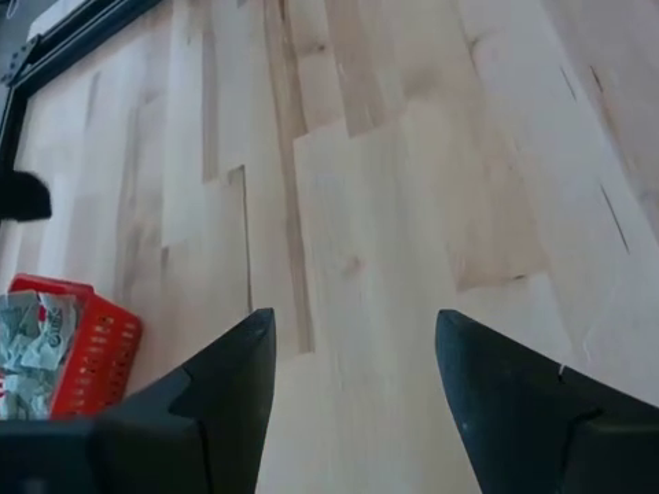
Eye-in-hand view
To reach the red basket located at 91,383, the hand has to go left.
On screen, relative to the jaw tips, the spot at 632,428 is lower.
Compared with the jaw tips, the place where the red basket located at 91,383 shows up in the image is lower.
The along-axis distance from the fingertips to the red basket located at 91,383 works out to 15.4 cm.
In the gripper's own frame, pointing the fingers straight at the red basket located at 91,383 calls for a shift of 16.4 cm to the left and 13.1 cm down.
